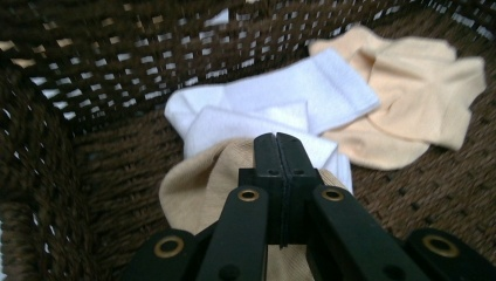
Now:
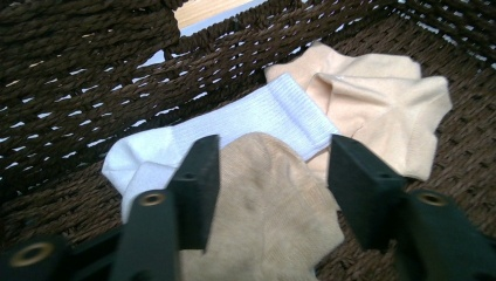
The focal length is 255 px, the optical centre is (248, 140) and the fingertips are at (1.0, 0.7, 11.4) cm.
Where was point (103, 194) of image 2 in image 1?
[160, 138]
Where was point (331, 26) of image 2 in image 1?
[370, 13]
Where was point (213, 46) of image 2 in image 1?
[271, 11]
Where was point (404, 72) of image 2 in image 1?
[440, 54]
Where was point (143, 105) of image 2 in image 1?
[201, 62]
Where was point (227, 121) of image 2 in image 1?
[274, 85]
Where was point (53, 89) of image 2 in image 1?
[136, 31]
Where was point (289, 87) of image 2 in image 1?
[333, 59]
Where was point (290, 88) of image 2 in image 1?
[334, 60]
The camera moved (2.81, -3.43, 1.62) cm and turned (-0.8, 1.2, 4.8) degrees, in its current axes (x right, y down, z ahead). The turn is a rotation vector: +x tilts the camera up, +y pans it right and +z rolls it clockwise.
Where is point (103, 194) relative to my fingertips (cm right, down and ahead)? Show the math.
Same point in image 1: (160, 138)
Lens distortion: small
With the camera's turn undone = (160, 138) rotated by (0.8, -1.2, -4.8) degrees = (154, 142)
Disparity in y = 142 - 194 = -52 px
Pixels from centre = 142 - 140 = 2 px
Depth = (focal length * move down - pixels from centre * move ahead) / disparity = (255 * (-3.43) - 2 * 1.62) / (-52) = (-874.65 - 3.24) / (-52) = -877.89 / (-52) = 16.9 cm
Right of the camera = (x - centre x) * depth / focal length = (103 - 248) * 16.9 / 255 = -9.6 cm
Down from the camera = (y - centre y) * depth / focal length = (194 - 140) * 16.9 / 255 = 3.6 cm
Offset = (right, down, depth) - fingertips = (-9.6, 3.6, 16.9) - (1.0, 0.7, 11.4) = (-10.6, 2.9, 5.5) cm
Would closing now pinch that exact spot? no
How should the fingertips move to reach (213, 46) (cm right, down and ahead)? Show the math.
Same point in image 1: (271, 11)
Lens distortion: small
With the camera's turn undone = (271, 11) rotated by (0.8, -1.2, -4.8) degrees = (255, 5)
Disparity in x = 255 - 213 = 42 px
Pixels from centre = 255 - 248 = 7 px
Depth = (focal length * move right - pixels from centre * move ahead) / disparity = (255 * 2.81 - 7 * 1.62) / 42 = (716.55 - 11.34) / 42 = 705.21 / 42 = 16.8 cm
Right of the camera = (x - centre x) * depth / focal length = (213 - 248) * 16.8 / 255 = -2.3 cm
Down from the camera = (y - centre y) * depth / focal length = (46 - 140) * 16.8 / 255 = -6.2 cm
Offset = (right, down, depth) - fingertips = (-2.3, -6.2, 16.8) - (1.0, 0.7, 11.4) = (-3.3, -6.9, 5.4) cm
Would closing now pinch that exact spot? no
